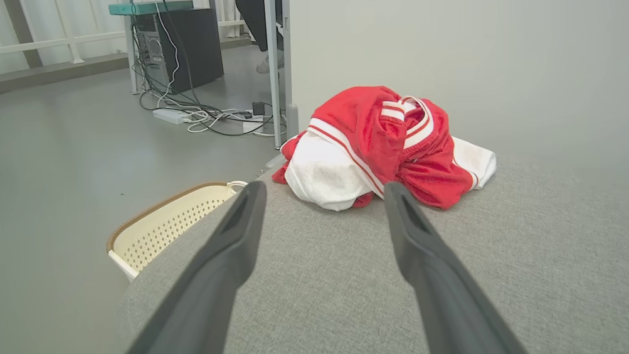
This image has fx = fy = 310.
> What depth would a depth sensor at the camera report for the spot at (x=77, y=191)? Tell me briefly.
Roughly 1206 millimeters from the viewpoint.
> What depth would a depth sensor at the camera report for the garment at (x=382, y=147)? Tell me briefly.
Roughly 282 millimeters from the viewpoint.
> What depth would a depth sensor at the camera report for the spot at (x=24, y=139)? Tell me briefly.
Roughly 1615 millimeters from the viewpoint.
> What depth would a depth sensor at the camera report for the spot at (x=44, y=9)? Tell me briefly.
Roughly 2205 millimeters from the viewpoint.
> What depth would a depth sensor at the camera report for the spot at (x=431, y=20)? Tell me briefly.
Roughly 711 millimeters from the viewpoint.
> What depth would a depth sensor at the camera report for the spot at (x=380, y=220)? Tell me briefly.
Roughly 329 millimeters from the viewpoint.
